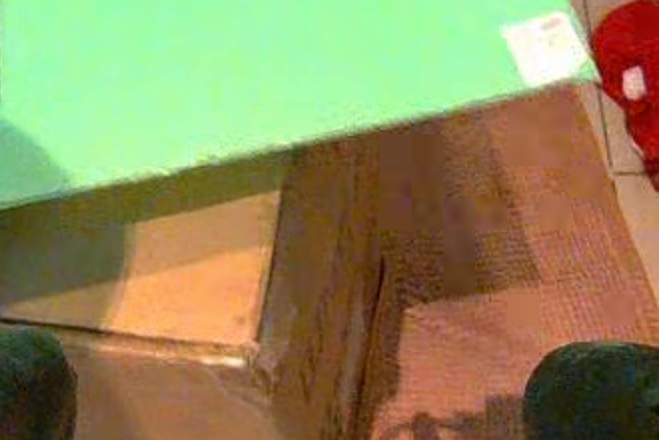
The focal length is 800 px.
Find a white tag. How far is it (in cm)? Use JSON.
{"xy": [546, 47], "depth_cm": 27.7}
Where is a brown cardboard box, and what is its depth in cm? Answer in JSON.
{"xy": [204, 297], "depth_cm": 30.7}
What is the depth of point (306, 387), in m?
0.40
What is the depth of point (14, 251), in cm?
33.2
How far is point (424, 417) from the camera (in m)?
0.75
